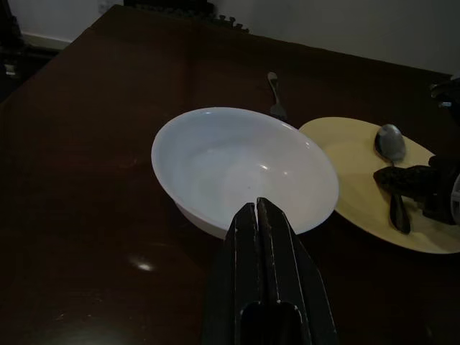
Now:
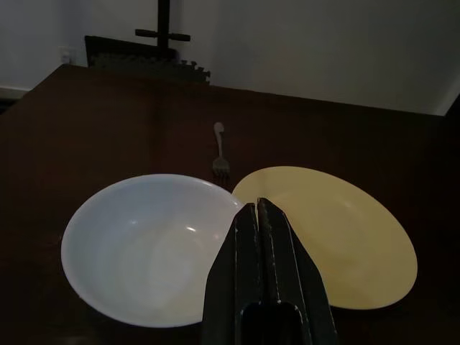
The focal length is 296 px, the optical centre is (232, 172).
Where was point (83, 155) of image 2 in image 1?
[145, 91]
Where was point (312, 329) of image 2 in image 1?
on the gripper
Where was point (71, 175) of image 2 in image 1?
[137, 108]
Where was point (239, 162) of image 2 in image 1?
[296, 111]
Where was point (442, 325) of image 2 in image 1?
out of view
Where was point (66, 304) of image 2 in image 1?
[149, 218]
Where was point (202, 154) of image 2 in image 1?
[258, 100]
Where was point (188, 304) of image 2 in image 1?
hidden
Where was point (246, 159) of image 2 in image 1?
[302, 109]
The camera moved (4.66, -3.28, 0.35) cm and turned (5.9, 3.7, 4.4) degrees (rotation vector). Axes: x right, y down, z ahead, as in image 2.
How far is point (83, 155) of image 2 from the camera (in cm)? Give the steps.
Same point in image 1: (145, 91)
Lens distortion: small
Corrected for the turn = (145, 91) rotated by (-5.9, -3.7, -4.4) degrees = (121, 129)
Shift in x = 121 - 83 = 38 px
Pixels from centre = 121 - 232 = -111 px
Depth = (focal length × move right - pixels from centre × move ahead) / shift = (296 × 4.66 - (-111) × 0.35) / 38 = (1379.36 - (-38.85)) / 38 = 1418.21 / 38 = 37.3 cm
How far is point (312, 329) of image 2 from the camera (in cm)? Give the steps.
Same point in image 1: it moves with the camera, so can't triangulate
Depth by eye ≈ 6.2 cm
